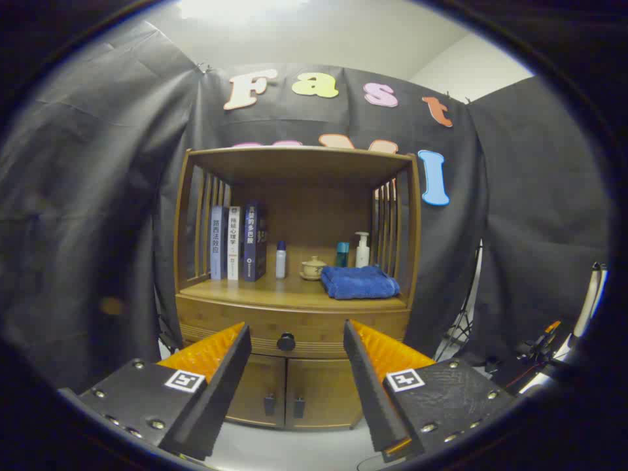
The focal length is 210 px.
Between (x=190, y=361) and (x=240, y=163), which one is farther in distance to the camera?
(x=240, y=163)

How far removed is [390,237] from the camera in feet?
1.902

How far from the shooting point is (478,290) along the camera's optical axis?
3.052 feet

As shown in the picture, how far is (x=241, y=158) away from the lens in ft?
1.598

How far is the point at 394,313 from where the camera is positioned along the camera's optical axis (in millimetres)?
415

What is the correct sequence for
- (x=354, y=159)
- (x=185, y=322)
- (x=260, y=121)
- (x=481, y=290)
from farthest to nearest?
1. (x=481, y=290)
2. (x=260, y=121)
3. (x=354, y=159)
4. (x=185, y=322)

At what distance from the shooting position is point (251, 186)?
76.5 centimetres

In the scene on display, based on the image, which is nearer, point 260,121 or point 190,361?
point 190,361

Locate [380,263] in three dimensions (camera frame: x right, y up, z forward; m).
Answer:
(0.213, -0.100, 0.657)

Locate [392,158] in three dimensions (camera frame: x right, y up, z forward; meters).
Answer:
(0.191, 0.214, 0.465)

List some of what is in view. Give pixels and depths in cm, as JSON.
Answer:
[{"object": "worktop", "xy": [258, 291], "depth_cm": 50.5}, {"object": "small teacup", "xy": [313, 267], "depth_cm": 65.8}, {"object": "dark round knob", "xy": [286, 341], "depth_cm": 36.9}, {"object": "folded blue towel", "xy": [360, 282], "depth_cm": 48.1}]

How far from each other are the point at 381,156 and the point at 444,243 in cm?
65.6

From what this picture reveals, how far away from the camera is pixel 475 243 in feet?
2.975

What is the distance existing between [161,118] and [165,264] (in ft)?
2.346

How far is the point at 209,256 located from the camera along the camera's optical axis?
589 millimetres

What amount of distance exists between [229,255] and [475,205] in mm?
1184

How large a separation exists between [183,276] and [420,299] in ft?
3.155

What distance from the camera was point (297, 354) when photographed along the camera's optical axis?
40.0 centimetres
